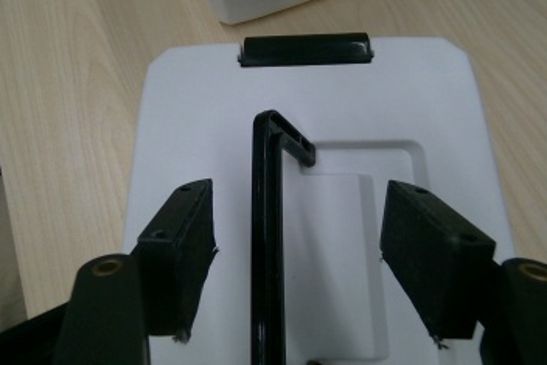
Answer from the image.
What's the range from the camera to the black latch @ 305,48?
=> 178 mm
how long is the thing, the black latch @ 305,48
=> 68 mm
